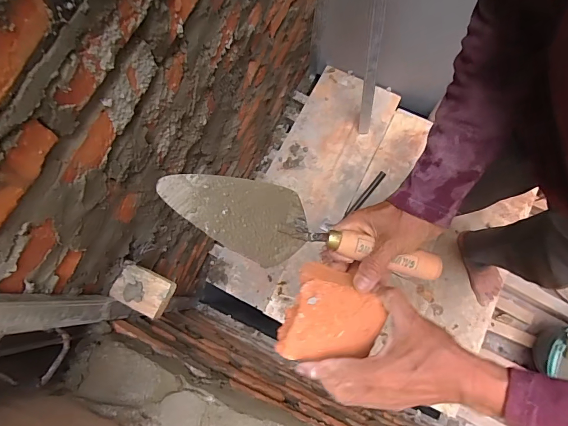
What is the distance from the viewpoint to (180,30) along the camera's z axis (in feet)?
1.477

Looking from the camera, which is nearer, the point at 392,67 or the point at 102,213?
the point at 102,213

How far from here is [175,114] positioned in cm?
53.4

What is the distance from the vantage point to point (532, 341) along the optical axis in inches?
43.61

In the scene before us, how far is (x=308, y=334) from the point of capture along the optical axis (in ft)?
1.275

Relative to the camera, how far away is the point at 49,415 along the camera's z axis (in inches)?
17.68

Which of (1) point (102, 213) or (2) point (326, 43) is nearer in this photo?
(1) point (102, 213)

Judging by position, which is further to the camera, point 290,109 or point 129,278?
point 290,109

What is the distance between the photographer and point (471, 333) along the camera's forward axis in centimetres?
111.1

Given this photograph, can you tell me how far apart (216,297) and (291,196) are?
1.072m

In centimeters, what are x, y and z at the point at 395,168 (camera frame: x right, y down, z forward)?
(37.7, -14.9, 123.2)

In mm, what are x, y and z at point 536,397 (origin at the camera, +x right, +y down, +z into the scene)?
(204, 149, 292)

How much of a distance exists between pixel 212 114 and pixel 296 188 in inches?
23.18

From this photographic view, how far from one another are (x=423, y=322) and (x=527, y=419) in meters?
0.105

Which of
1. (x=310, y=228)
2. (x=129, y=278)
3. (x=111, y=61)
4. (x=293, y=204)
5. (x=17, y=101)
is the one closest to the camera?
(x=17, y=101)

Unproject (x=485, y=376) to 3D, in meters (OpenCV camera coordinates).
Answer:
(0.174, 0.142, 0.314)

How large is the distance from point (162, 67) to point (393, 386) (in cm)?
44.1

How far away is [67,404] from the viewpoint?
49.6 cm

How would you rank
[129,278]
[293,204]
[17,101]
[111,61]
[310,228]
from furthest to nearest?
[310,228] → [129,278] → [293,204] → [111,61] → [17,101]

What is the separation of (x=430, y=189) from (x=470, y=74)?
0.387ft

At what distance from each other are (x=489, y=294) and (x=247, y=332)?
76.2 cm

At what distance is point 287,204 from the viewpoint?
0.431 m

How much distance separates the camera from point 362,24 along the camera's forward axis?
1.224 metres
